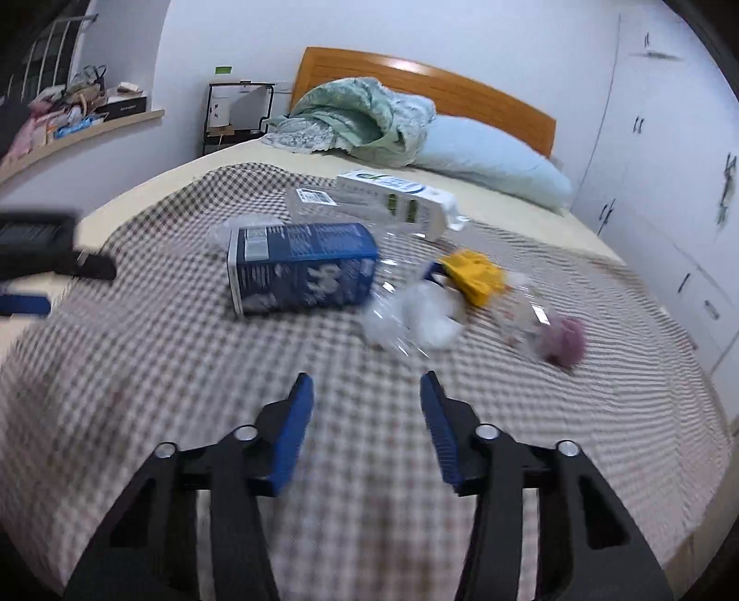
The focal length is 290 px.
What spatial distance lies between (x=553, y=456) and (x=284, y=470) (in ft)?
0.258

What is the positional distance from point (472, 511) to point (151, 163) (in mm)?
1633

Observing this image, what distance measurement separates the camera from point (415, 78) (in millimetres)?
1236

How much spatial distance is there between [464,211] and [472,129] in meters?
0.669

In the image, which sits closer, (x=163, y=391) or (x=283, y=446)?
(x=283, y=446)

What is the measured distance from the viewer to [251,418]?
0.536ft

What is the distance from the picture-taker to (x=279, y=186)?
17.58 inches

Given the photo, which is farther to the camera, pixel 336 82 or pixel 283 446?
pixel 336 82

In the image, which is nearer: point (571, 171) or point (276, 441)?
point (276, 441)

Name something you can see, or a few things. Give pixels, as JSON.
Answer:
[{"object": "clear plastic wrap", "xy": [416, 319]}]

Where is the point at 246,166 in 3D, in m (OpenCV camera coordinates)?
(-0.238, -0.277, 0.476)

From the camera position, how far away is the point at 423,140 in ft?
2.783

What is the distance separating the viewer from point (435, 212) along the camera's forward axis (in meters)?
0.395

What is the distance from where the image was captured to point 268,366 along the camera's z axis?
19.8 centimetres

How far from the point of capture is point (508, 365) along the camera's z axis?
0.829ft

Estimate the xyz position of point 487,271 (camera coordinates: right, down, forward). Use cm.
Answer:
(14.6, -4.3, 32.0)

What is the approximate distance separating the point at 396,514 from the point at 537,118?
6.844ft

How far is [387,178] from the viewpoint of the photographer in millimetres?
442
